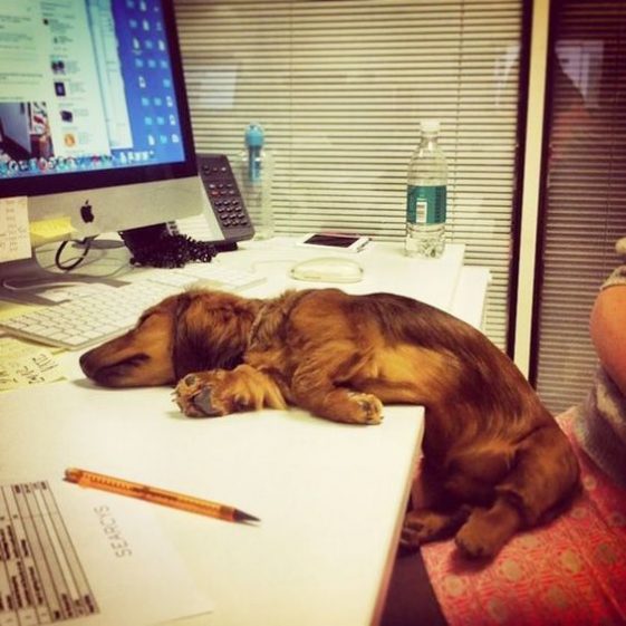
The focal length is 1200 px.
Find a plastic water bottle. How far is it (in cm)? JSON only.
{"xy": [426, 195], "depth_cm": 160.8}
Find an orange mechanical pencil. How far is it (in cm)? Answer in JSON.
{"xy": [154, 494], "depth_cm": 89.5}
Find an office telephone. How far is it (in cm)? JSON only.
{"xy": [215, 217], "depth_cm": 169.6}
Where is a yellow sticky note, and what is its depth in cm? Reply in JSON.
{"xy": [50, 230], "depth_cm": 133.8}
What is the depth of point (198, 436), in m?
0.989
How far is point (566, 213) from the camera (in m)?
1.811
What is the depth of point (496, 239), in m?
1.823
